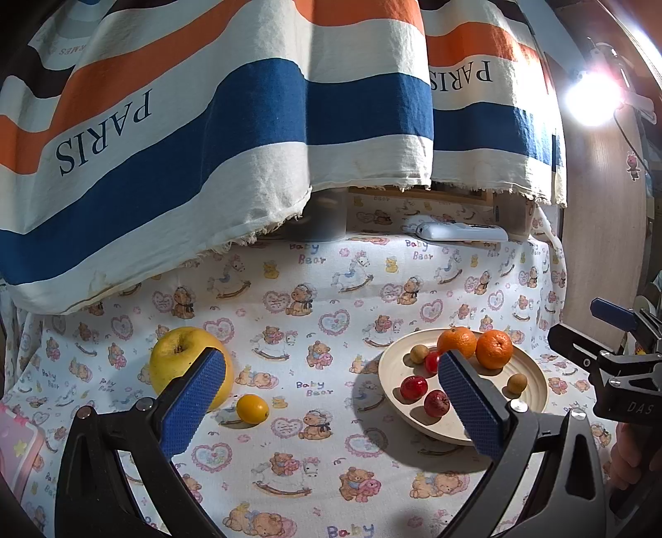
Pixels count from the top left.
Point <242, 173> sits 0.131 m from the camera.
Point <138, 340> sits 0.233 m from the camera.
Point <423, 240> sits 0.294 m from the camera.
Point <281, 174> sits 0.141 m from the camera.
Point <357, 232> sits 0.331 m from the camera.
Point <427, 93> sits 0.187 m from the camera.
